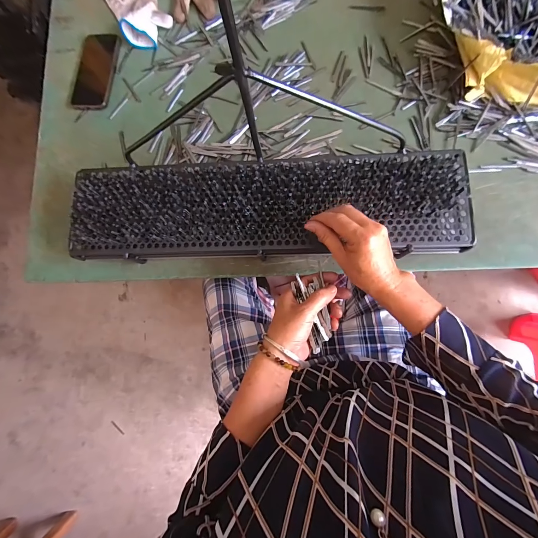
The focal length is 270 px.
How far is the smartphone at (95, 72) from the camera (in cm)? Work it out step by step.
Opposite edges: (104, 34), (87, 110)
Real size across the view ≈ 15.5 cm
Apparent size = √((104 − 87)² + (110 − 34)²) = 78 px
Depth = focal length × real size / apparent size = 270 × 15.5 / 78 = 53.7 cm
